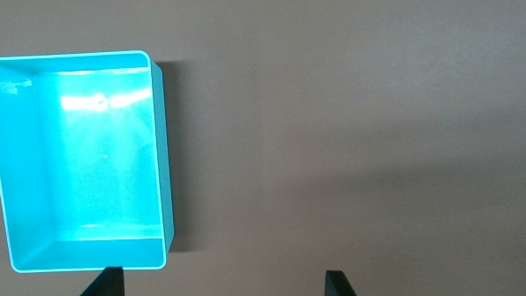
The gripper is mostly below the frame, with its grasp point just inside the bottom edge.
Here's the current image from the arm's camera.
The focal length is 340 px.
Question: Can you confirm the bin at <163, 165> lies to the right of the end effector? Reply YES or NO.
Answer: NO

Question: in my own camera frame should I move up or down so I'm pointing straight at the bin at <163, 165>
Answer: up

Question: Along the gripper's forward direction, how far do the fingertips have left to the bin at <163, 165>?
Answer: approx. 38.3 cm

